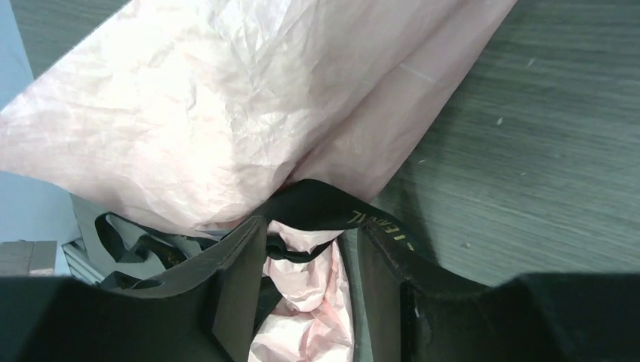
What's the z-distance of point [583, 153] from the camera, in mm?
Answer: Roughly 137mm.
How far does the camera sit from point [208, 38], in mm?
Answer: Roughly 110mm.
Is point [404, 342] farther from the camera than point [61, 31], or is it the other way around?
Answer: Point [61, 31].
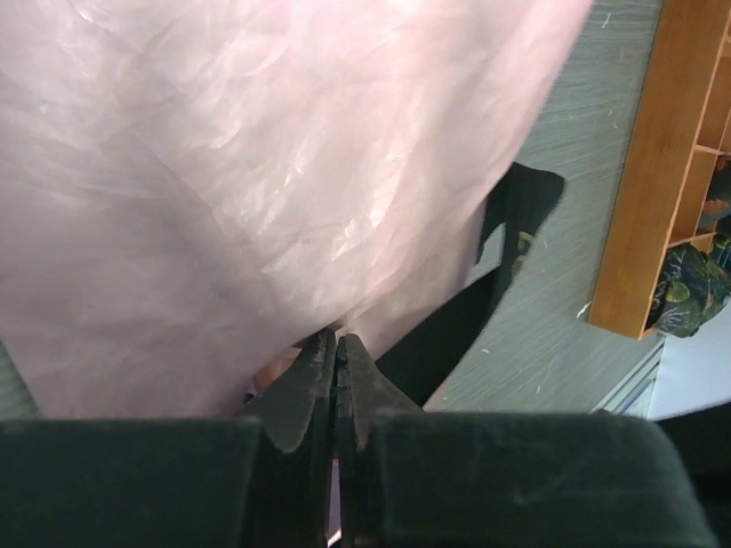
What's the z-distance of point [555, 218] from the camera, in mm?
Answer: Roughly 381mm.
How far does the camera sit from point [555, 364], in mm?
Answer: Roughly 463mm.
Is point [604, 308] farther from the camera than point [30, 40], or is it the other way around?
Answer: Point [604, 308].
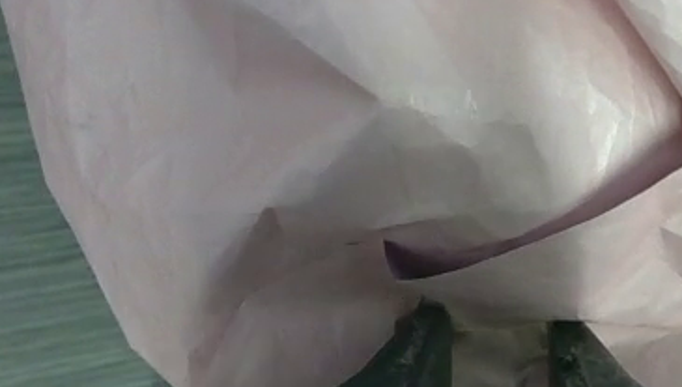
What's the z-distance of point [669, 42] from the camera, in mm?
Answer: Roughly 96mm.
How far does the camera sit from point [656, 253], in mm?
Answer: Roughly 116mm.
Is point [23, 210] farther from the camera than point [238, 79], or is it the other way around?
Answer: Point [23, 210].
